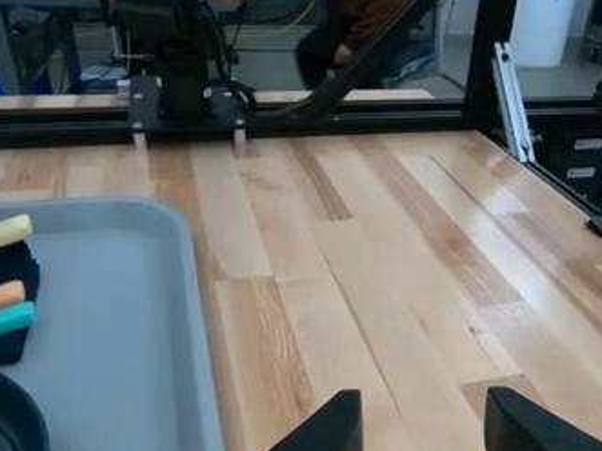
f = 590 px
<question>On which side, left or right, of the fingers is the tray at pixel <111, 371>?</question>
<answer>Left, no doubt.</answer>
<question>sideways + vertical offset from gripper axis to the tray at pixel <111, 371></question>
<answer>Move the gripper 0.169 m to the left and 0.097 m down.</answer>
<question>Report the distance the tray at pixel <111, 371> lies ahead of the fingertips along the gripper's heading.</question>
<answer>Something like 0.220 m.</answer>
